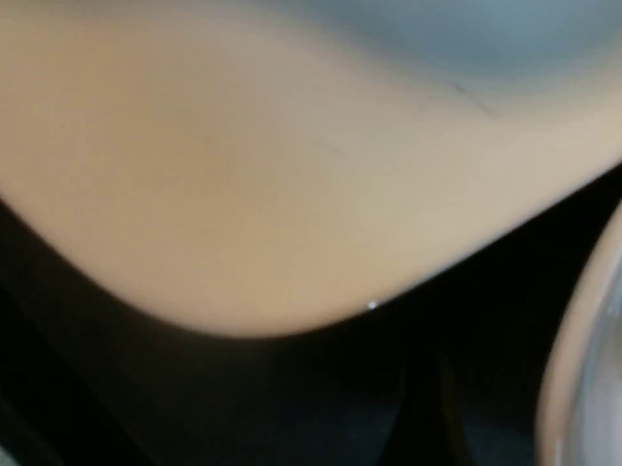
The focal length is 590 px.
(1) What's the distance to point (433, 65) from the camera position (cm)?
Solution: From the lens, point (433, 65) is about 10.1 centimetres away.
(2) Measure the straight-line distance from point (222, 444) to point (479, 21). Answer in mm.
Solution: The estimated distance from point (479, 21) to point (222, 444) is 97 millimetres.
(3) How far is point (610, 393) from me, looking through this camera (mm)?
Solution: In this image, the depth of point (610, 393) is roughly 131 millimetres.
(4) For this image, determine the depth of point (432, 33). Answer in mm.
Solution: The range from the camera to point (432, 33) is 100 millimetres.
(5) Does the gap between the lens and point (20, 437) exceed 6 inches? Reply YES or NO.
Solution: NO
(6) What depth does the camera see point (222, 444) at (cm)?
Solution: Point (222, 444) appears at a camera distance of 12.4 centimetres.
